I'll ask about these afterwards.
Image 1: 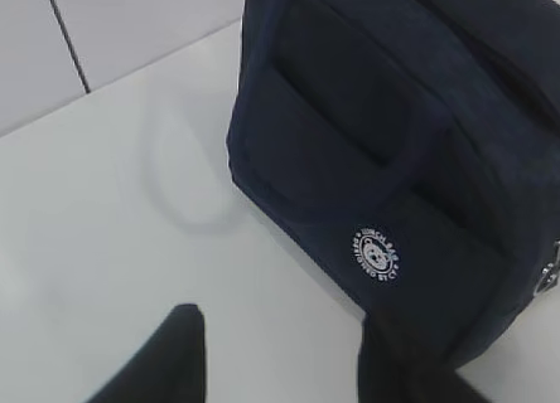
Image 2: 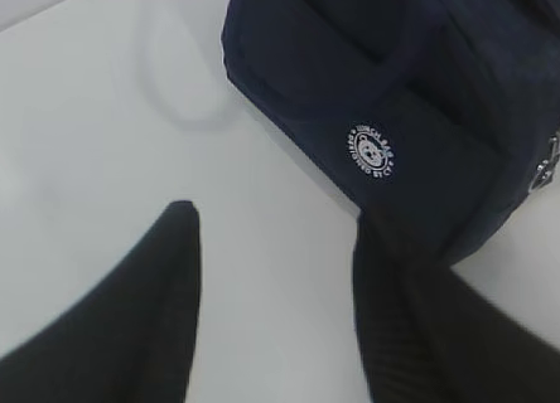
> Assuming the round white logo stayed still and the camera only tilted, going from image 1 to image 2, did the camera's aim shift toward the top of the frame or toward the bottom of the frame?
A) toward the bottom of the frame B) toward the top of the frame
A
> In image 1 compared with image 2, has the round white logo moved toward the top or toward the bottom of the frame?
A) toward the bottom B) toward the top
A
